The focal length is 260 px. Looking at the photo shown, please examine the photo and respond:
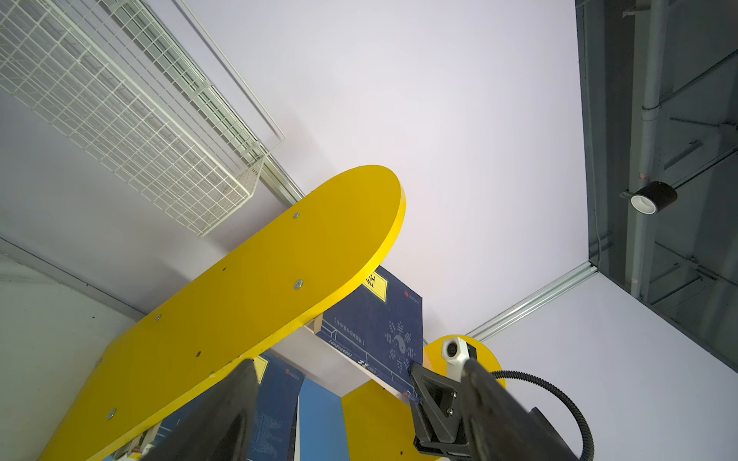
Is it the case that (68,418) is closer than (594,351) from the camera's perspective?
Yes

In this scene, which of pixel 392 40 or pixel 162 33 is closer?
pixel 162 33

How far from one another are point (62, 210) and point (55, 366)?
22.0 cm

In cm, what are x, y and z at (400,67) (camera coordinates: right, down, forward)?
(6.1, -23.9, 41.5)

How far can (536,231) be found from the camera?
0.675 meters

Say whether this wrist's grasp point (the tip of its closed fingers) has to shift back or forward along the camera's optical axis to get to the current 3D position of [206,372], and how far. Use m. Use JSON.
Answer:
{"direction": "forward", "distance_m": 0.155}

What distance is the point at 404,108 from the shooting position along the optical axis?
44.8cm

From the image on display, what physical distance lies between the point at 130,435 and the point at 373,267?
28.9 centimetres

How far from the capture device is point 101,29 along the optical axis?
1.026 feet

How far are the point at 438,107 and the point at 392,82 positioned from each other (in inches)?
3.83

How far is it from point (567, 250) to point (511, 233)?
8.94 inches

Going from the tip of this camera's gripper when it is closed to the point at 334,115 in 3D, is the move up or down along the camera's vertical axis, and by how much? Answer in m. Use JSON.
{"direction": "up", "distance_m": 0.224}

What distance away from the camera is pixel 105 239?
1.482 feet

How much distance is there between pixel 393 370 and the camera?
308mm

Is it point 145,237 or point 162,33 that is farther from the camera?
point 145,237

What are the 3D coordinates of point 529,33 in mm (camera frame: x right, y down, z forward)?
(278, -303, 432)

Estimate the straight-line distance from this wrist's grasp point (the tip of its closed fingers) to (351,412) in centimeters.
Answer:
69.5

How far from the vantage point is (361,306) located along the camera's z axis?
1.031 ft

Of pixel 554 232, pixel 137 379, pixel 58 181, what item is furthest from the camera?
pixel 554 232

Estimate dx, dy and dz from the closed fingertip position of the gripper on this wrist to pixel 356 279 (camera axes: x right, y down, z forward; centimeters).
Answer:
(-0.4, -0.9, 13.2)

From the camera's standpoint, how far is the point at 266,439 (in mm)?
350

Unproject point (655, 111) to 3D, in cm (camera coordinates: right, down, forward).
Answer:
(183.6, -67.3, 161.8)

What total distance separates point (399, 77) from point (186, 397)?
0.477 m

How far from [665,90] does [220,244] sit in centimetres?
249.2

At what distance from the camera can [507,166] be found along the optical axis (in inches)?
21.85

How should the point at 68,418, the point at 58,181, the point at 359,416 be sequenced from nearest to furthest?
1. the point at 68,418
2. the point at 58,181
3. the point at 359,416

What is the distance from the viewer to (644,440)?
54.5cm
